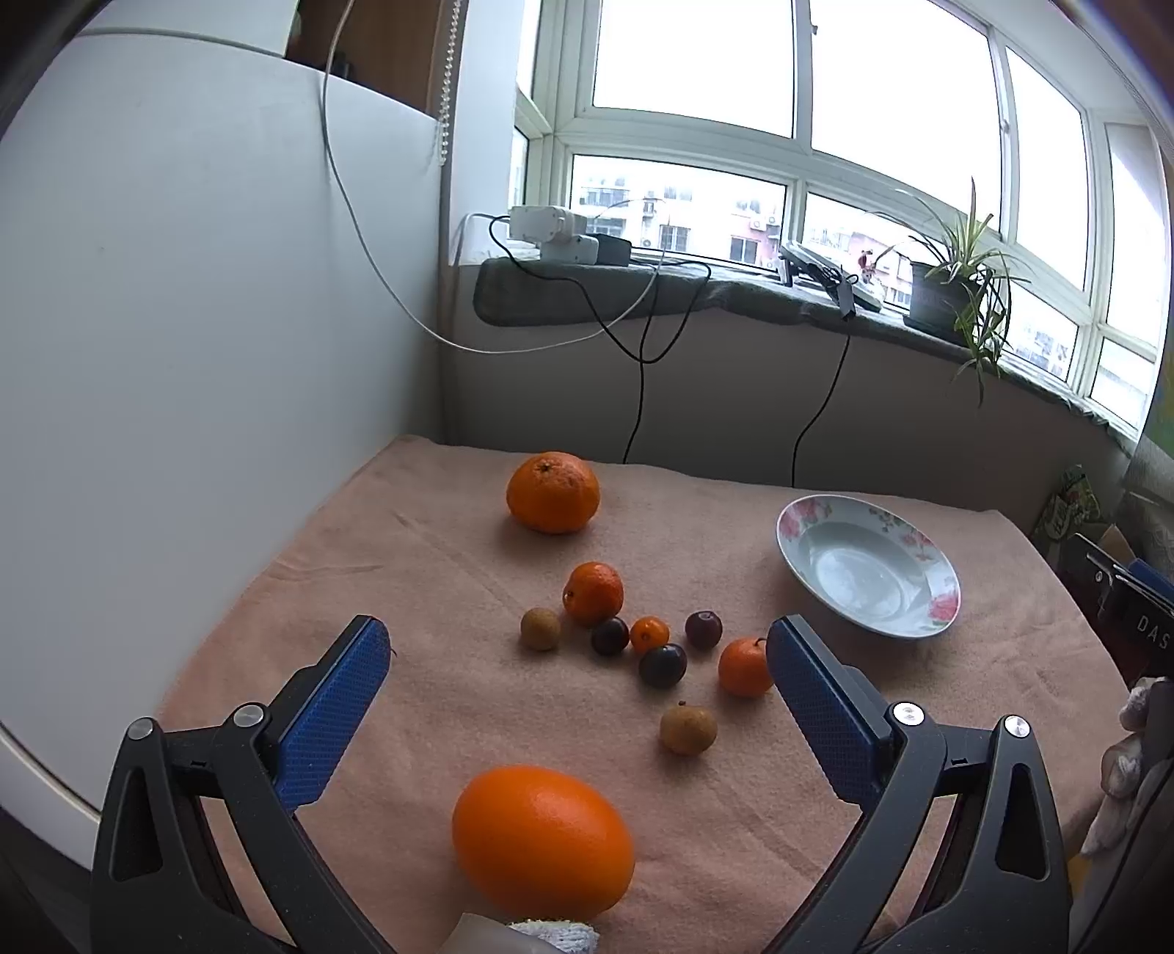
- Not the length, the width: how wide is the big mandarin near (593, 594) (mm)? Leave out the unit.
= 39
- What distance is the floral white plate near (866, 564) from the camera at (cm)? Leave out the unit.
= 33.5
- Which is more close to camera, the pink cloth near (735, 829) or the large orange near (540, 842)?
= large orange
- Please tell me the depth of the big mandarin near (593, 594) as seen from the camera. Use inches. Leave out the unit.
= 10.6
